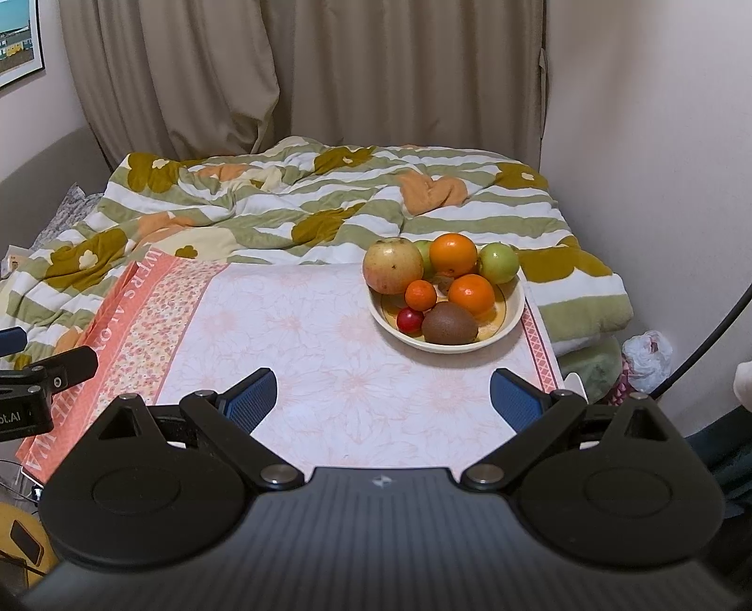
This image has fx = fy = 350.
**Would a gripper entering from the left border of the photo reach the plastic bag at (648, 352) sooner than one entering from the right border?**
No

**With pixel x increasing to the right, is the image centre's x minus the plastic bag at (648, 352)'s x-coordinate negative or positive?**
Negative

